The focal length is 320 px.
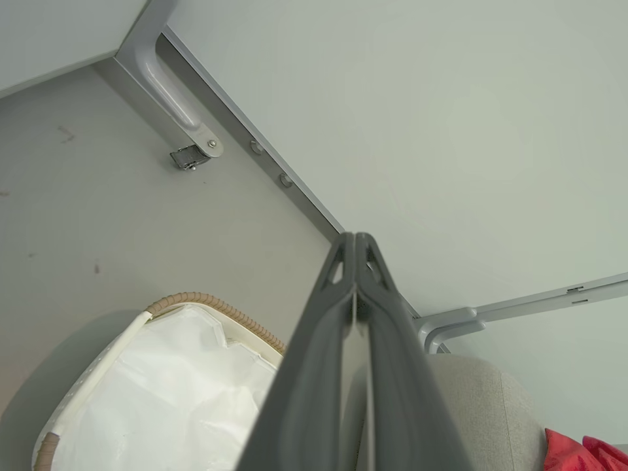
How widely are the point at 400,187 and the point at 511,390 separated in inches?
17.32

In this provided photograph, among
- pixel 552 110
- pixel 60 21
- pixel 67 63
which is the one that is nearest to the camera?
pixel 60 21

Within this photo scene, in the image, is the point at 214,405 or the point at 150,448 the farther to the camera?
the point at 214,405

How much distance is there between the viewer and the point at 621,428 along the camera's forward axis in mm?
1037

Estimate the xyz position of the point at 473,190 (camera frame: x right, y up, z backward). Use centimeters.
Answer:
(32.3, 9.1, -60.9)

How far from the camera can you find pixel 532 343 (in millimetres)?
874

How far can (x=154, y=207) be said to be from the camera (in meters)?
0.545

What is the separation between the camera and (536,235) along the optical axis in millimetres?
635

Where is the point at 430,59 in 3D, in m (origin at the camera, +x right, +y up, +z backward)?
(0.184, 0.280, -0.477)

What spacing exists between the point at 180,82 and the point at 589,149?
2.554ft

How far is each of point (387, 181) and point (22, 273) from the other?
1.920 feet

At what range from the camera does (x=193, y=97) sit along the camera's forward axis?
2.227 ft

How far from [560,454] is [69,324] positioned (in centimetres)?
74.4

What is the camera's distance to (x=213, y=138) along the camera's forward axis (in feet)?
1.896

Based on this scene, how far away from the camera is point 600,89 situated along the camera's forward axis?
424mm

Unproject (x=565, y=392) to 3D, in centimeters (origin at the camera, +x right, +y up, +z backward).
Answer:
(84.5, -53.4, -98.7)

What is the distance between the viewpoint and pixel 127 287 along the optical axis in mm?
479

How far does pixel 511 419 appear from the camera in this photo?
0.508 metres

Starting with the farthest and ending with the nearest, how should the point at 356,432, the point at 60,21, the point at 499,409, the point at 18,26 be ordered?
the point at 356,432 > the point at 499,409 > the point at 60,21 > the point at 18,26

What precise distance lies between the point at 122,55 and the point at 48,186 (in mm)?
217

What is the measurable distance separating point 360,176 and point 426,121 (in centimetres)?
17.7

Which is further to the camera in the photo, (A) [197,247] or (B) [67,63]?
(A) [197,247]

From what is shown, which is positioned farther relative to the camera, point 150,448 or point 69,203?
point 69,203
